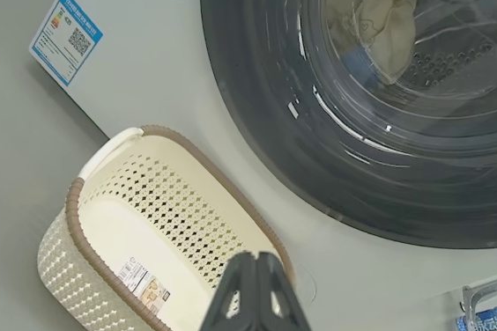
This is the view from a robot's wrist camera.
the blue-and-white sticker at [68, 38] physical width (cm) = 6.9
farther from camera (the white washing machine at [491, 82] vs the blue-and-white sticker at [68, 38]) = blue-and-white sticker
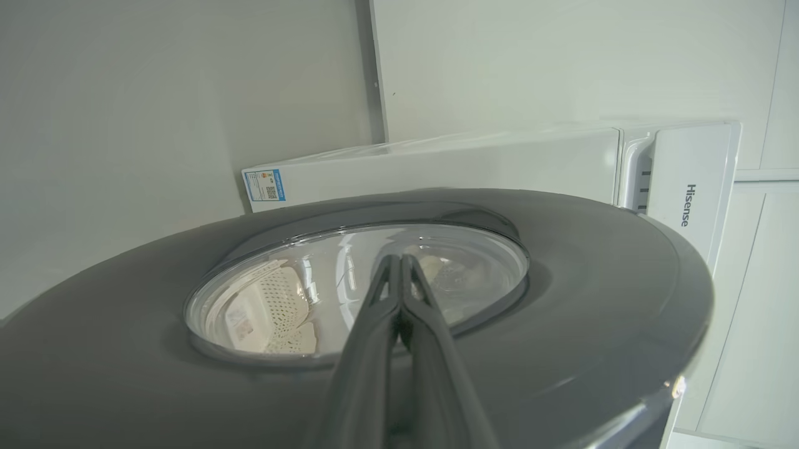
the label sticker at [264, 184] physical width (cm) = 6.7
